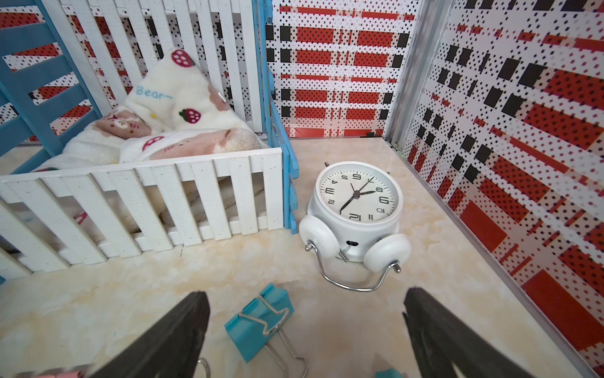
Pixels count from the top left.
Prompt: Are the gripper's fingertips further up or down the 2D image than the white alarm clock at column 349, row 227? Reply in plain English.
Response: The gripper's fingertips are further down in the 2D image.

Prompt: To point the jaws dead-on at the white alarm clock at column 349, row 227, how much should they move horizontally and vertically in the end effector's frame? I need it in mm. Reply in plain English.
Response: The in-plane displacement from the gripper axis to the white alarm clock at column 349, row 227 amounts to 45 millimetres right and 43 millimetres down.

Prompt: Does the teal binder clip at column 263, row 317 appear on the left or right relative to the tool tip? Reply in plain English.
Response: Measured against the claw, the teal binder clip at column 263, row 317 lies left.

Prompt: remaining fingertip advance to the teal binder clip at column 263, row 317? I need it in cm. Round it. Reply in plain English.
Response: For the fingertips to be even with the teal binder clip at column 263, row 317, the arm must advance 5 centimetres.

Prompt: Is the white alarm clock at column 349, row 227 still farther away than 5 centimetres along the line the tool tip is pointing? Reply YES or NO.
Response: YES

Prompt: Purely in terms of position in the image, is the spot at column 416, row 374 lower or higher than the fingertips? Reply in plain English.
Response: In the image, the spot at column 416, row 374 appears lower than the fingertips.

